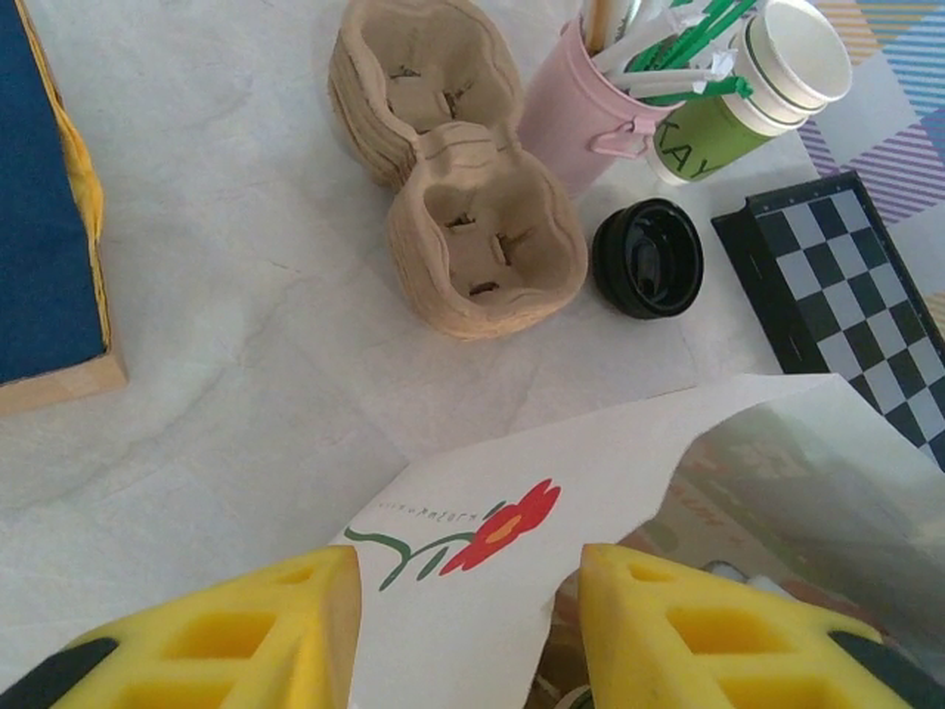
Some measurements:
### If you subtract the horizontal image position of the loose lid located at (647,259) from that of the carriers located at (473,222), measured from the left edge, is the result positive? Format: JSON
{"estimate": "no"}

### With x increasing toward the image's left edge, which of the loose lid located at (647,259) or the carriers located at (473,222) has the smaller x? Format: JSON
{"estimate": "the loose lid"}

